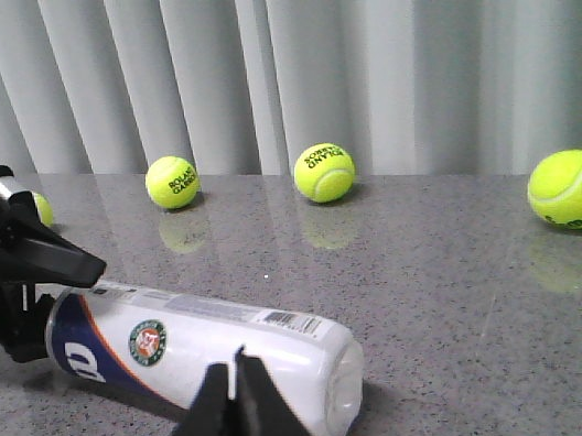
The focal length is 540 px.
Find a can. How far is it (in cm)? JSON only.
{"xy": [295, 357], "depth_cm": 28.5}
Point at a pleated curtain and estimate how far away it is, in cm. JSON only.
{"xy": [240, 78], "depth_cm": 72.9}
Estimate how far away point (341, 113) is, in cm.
69.1
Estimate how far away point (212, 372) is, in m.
0.107
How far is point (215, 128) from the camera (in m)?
0.784
